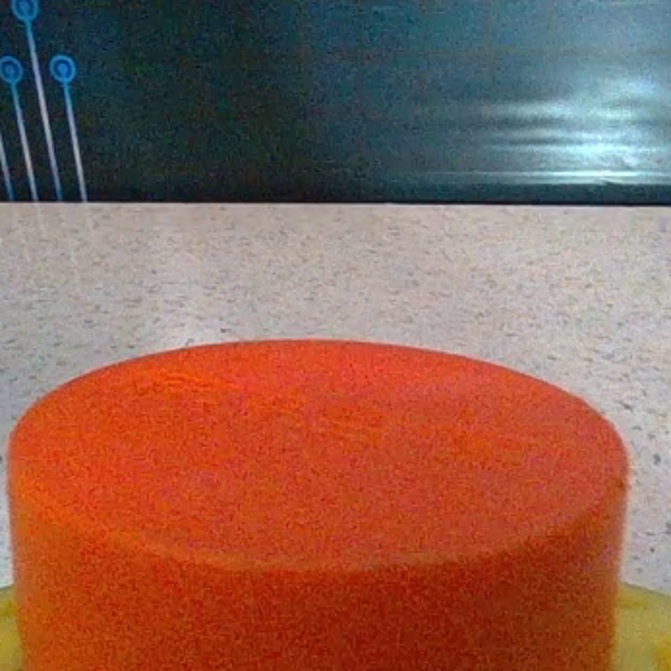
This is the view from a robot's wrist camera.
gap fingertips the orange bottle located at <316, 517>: 5.0 centimetres.
